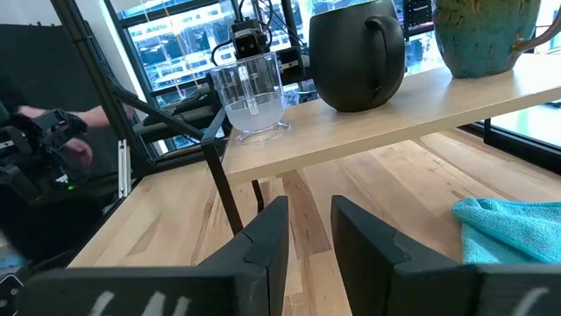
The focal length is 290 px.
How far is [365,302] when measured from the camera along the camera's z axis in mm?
73

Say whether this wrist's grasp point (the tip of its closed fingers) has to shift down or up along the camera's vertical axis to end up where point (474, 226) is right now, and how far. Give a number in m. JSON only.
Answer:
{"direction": "down", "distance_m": 0.053}

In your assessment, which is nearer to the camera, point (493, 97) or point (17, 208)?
point (493, 97)

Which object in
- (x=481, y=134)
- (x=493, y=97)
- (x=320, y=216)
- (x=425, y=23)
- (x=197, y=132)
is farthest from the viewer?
(x=425, y=23)

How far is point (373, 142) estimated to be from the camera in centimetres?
24.7

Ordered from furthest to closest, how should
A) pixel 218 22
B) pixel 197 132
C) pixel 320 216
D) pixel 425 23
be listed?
1. pixel 218 22
2. pixel 425 23
3. pixel 197 132
4. pixel 320 216

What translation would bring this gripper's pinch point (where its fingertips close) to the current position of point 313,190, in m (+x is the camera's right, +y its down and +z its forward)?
(0.036, 0.035, 0.375)

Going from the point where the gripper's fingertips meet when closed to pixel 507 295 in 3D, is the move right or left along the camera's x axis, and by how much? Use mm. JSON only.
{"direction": "right", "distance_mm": 17}

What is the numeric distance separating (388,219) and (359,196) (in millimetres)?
73

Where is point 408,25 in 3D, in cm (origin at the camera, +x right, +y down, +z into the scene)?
(95.9, -103.7, 220.5)

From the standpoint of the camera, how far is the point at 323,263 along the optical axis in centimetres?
32.8

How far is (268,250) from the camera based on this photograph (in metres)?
0.065

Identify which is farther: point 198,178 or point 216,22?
point 216,22

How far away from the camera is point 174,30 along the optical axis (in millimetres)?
3363

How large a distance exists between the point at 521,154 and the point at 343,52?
0.348 m

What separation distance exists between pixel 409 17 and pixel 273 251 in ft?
8.401

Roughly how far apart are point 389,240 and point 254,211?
406 millimetres

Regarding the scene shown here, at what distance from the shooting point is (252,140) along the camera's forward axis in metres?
0.310

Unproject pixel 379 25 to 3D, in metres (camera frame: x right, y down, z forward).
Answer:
(0.085, -0.120, 0.256)

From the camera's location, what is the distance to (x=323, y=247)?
35.2 cm

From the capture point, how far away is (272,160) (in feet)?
0.824

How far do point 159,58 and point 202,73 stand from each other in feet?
1.771

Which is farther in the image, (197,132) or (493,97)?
(197,132)

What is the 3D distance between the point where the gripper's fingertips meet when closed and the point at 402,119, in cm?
19.2

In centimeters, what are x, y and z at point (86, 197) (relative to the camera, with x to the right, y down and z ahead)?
(-56.4, 11.1, 79.5)

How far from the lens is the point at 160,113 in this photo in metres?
0.728

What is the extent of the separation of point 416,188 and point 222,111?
29.6cm
